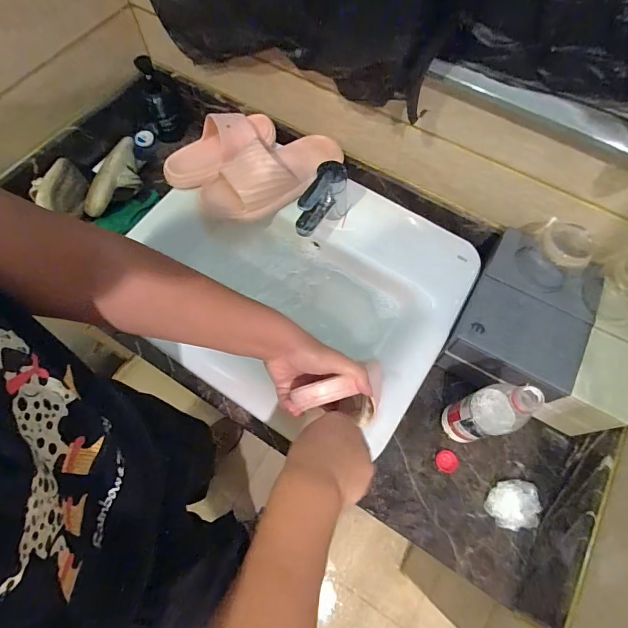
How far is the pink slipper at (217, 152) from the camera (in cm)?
70.4
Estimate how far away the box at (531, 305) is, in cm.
64.3
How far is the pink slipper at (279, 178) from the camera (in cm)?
67.8
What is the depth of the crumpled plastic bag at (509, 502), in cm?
59.0
